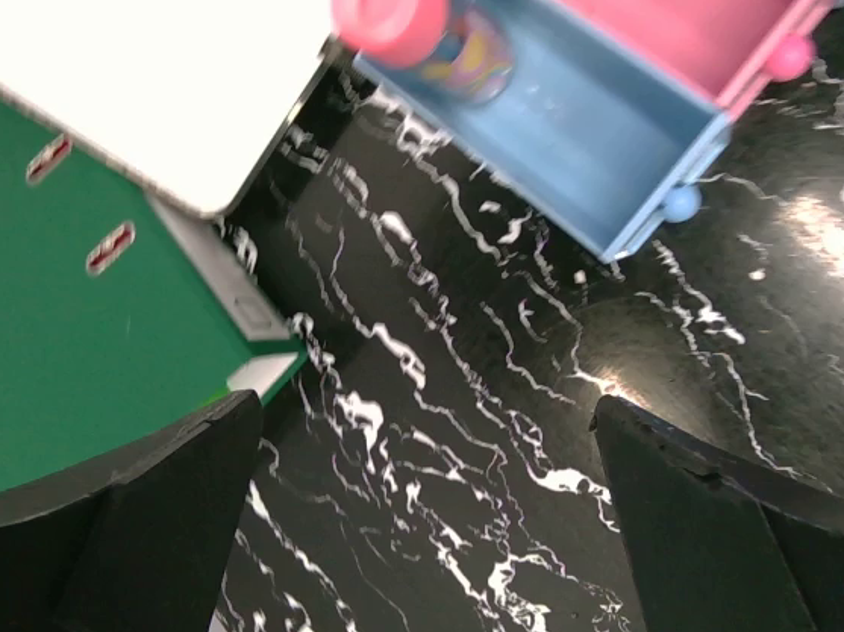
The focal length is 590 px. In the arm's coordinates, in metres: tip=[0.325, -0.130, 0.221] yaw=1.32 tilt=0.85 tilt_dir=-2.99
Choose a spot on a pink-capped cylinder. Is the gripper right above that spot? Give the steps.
Pink-capped cylinder: pixel (403, 11)
Going straight down, the gripper lands at: (579, 328)
Offset right in the picture ~ -0.049 m
Offset up in the picture ~ 0.133 m
Picture right, in the arm's axes = (cos(yaw), sin(yaw)) = (cos(1.32), sin(1.32)) = (0.248, 0.969)
Picture up, in the arm's axes = (-sin(yaw), cos(yaw)) = (-0.969, 0.248)
Move = offset right * picture right + offset up * picture up = -0.049 * (0.248, 0.969) + 0.133 * (-0.969, 0.248) = (-0.141, -0.014) m
Target = tip + move = (0.325, -0.130) + (-0.141, -0.014) = (0.184, -0.144) m
Distance to move = sqrt((-0.141)**2 + (-0.014)**2) = 0.142 m
Lined up (within 0.02 m)? 0.142 >= 0.02, so no
